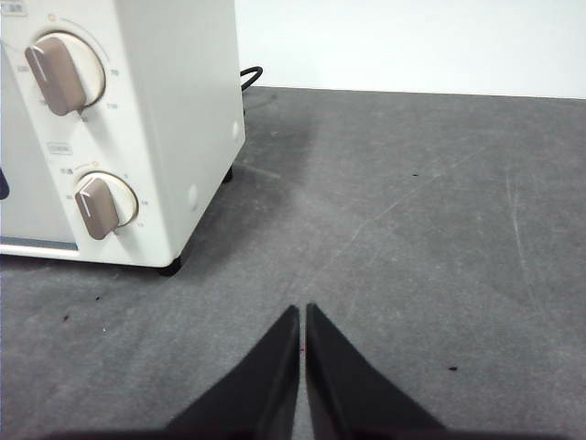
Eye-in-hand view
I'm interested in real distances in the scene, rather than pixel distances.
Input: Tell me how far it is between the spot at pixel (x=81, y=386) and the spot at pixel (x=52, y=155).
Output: 13.0 centimeters
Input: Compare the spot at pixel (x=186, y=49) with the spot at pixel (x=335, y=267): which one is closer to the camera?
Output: the spot at pixel (x=186, y=49)
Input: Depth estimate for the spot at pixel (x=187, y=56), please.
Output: 26.5 centimeters
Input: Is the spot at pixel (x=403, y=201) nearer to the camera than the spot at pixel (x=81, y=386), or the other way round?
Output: the spot at pixel (x=81, y=386)
